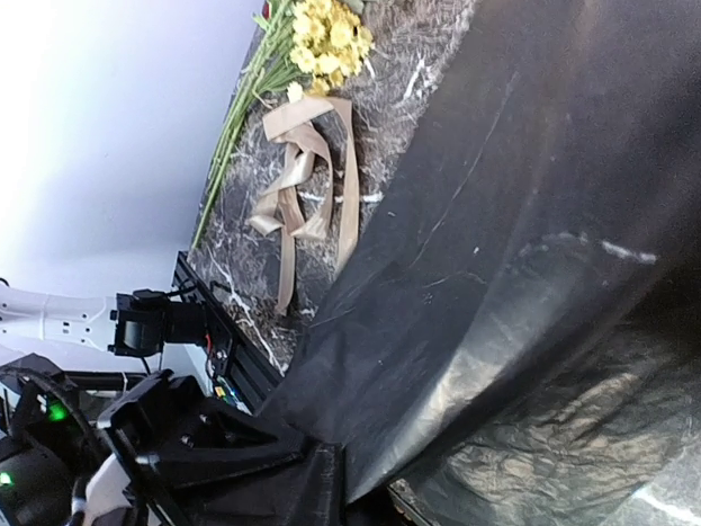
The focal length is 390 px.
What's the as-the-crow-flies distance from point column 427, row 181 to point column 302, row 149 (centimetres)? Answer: 19.1 cm
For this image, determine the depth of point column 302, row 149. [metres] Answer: 0.411 m
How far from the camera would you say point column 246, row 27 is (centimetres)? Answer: 61.4 cm
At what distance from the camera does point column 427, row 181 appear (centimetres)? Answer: 26.9 cm
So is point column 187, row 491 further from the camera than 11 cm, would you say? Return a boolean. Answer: true
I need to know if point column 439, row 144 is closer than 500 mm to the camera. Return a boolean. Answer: true
